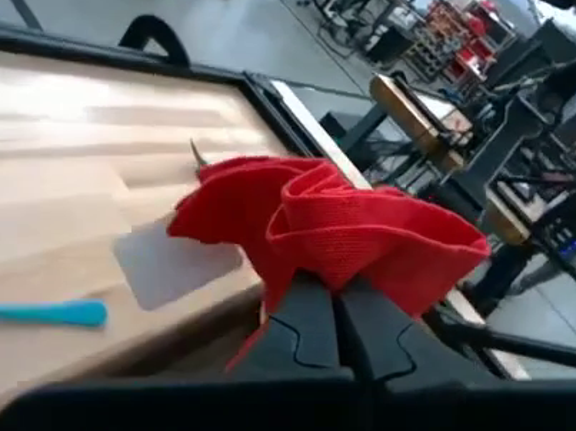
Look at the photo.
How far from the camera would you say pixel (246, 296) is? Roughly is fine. Approximately 0.4 m
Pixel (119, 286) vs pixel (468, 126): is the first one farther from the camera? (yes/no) No
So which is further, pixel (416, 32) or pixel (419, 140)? Pixel (416, 32)
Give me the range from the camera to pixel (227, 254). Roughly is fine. Approximately 0.5 m
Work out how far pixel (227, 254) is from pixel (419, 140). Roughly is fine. Approximately 1.3 m
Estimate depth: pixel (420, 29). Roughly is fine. Approximately 5.4 m
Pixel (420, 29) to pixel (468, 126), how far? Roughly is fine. Approximately 4.0 m
